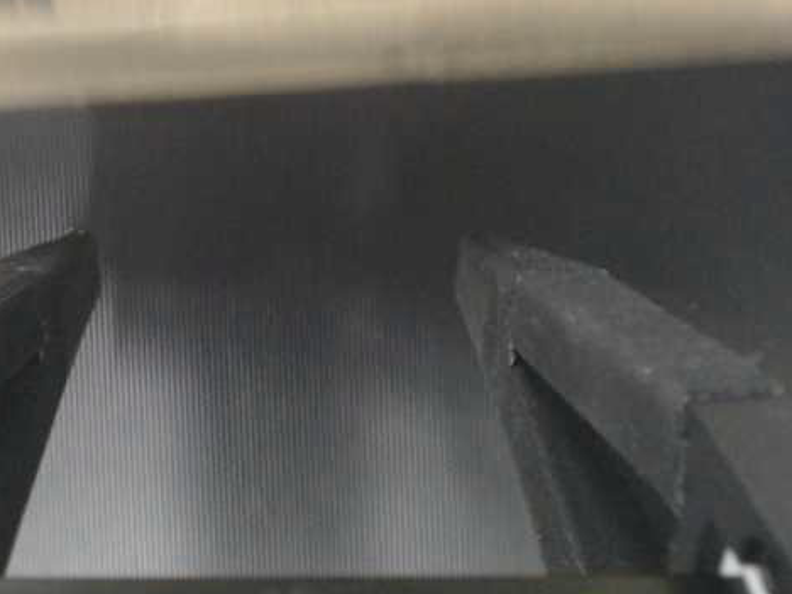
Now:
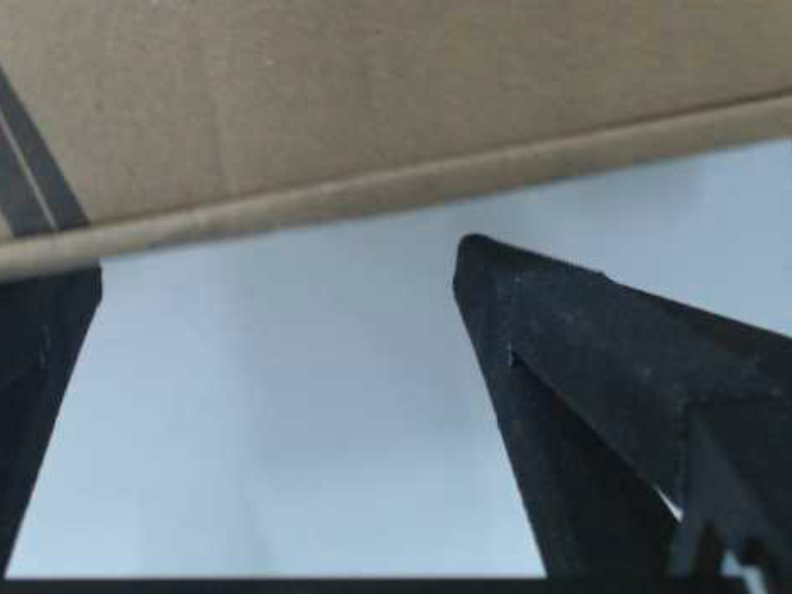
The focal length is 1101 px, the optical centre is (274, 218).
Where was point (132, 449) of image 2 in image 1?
out of view
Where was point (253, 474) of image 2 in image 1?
out of view
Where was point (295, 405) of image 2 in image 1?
out of view
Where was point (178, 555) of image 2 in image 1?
out of view
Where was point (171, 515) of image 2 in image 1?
out of view
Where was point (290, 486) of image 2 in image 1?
out of view
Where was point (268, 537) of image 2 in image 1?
out of view
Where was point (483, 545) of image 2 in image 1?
out of view
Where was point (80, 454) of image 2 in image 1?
out of view
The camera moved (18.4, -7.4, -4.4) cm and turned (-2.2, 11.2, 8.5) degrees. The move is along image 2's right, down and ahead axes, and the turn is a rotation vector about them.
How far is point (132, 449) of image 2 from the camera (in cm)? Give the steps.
In image 1: out of view, so can't triangulate
Estimated depth ≈ 26.6 cm
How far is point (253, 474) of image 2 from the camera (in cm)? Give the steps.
In image 1: out of view, so can't triangulate
Estimated depth ≈ 27.2 cm
